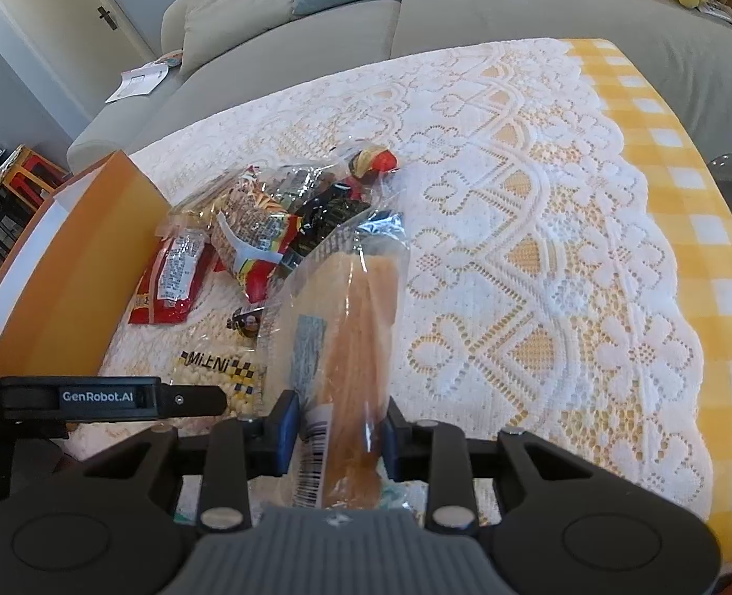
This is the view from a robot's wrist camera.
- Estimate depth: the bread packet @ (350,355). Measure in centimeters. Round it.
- Around 13 cm.
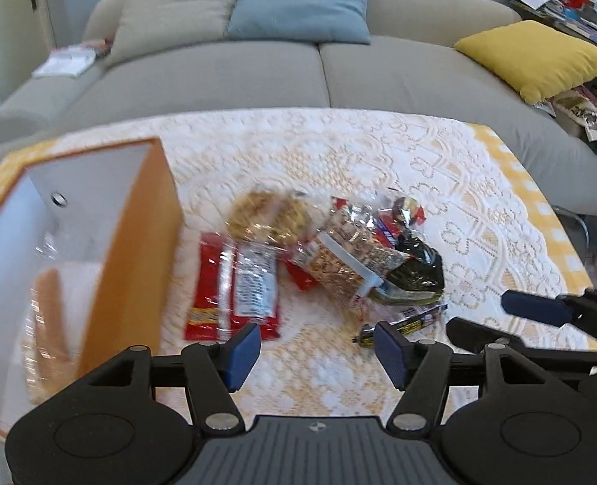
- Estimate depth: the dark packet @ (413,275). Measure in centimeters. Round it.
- Around 30 cm.
